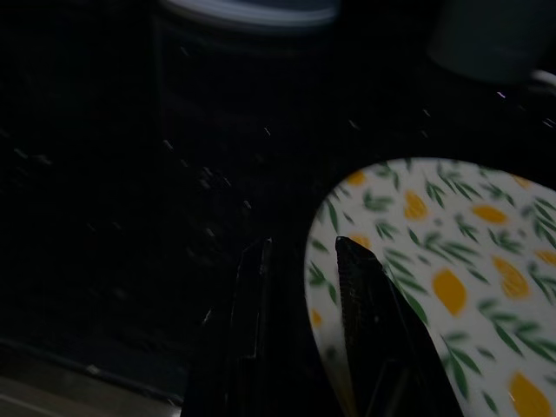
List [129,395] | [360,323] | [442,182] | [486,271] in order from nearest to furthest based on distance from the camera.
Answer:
[360,323]
[129,395]
[486,271]
[442,182]

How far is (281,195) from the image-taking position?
0.19 meters

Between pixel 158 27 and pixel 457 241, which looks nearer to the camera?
pixel 457 241

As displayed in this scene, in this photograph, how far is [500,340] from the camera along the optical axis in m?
0.14

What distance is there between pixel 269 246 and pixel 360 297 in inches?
1.28

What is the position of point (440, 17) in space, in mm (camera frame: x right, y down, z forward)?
(162, -195, 345)

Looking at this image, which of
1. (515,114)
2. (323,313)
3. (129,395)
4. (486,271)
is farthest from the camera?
(515,114)

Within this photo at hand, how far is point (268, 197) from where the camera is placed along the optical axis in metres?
0.19

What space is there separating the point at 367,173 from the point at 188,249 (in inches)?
4.36

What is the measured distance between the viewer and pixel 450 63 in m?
0.34

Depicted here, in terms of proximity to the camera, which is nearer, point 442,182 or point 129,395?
point 129,395

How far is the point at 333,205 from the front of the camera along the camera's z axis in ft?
0.58

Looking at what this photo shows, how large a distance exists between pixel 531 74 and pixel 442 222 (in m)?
0.27

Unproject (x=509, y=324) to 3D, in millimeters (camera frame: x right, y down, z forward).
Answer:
(101, 50, 150)

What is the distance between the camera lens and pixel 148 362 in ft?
0.38

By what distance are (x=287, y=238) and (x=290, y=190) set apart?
4.3 cm

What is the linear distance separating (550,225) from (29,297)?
0.26m

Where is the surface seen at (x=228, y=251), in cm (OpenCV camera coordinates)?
(-2.4, 1.9, 15.8)

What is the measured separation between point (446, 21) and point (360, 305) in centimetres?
35.7

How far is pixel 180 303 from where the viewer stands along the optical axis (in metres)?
0.13

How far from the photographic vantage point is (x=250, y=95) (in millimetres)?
270

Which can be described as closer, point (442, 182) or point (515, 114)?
point (442, 182)

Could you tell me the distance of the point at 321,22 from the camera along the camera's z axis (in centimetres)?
37.4
